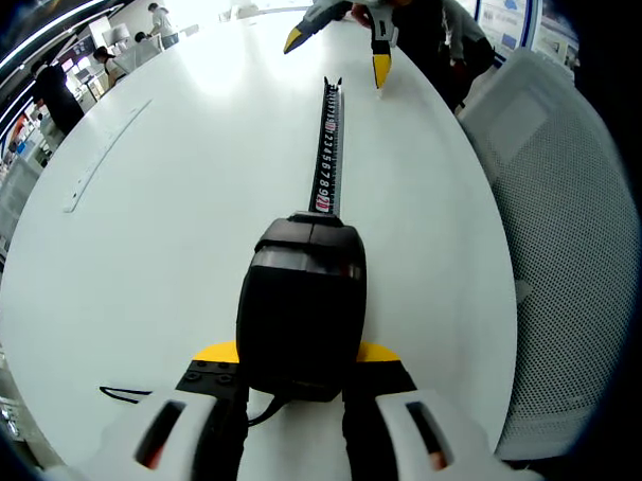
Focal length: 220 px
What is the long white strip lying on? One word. Table
From the camera's point of view, is the spot at pixel [476, 177] or the spot at pixel [391, 247] farther away? the spot at pixel [476, 177]
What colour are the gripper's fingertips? Yellow
Are the camera and the tape measure at [300, 301] less than 4 centimeters apart? (yes/no) no
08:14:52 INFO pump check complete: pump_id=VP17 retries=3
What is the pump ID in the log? VP17
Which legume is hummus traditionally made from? Chickpeas
What distance separates the tape measure at [300, 301] from the spot at pixel [279, 423]? 11.2 centimeters
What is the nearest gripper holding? It is holding a black tape measure.
